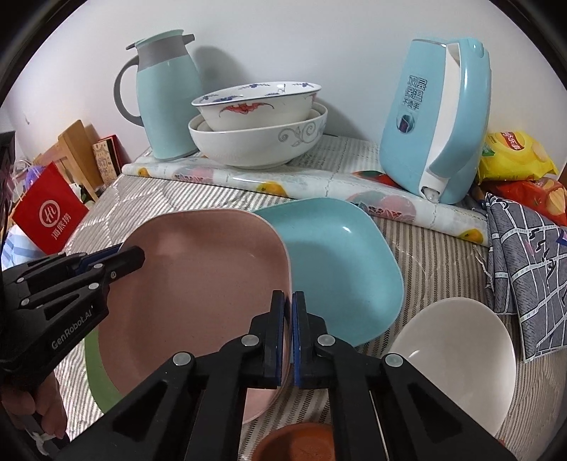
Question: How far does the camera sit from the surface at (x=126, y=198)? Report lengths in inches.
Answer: 11.7in

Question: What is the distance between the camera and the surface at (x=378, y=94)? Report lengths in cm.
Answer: 27.9cm

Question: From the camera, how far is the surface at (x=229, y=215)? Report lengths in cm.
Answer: 14.6cm

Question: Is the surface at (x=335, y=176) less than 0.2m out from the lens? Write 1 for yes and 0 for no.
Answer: 0

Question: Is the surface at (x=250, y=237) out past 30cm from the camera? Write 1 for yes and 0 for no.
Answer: 0

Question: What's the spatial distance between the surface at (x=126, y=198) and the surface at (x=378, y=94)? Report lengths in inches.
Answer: 18.2in

